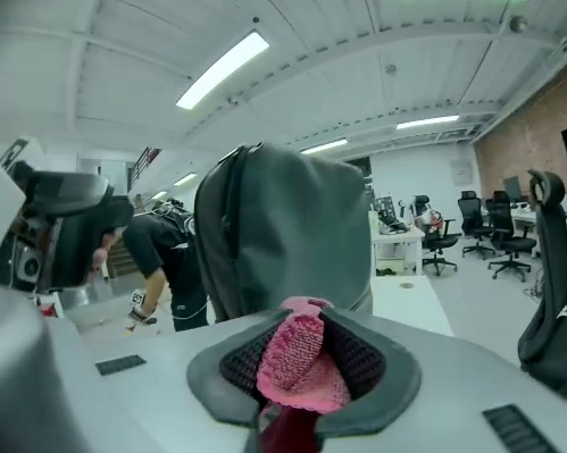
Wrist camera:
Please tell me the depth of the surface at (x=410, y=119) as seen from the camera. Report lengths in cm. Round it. 253 centimeters.
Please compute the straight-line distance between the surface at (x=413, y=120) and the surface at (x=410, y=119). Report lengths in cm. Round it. 36 centimeters.
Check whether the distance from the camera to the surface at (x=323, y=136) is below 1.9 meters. No.
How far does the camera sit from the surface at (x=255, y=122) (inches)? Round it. 116 inches.
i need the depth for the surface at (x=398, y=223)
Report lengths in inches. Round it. 60 inches.
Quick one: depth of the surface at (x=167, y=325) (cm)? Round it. 185 centimeters.
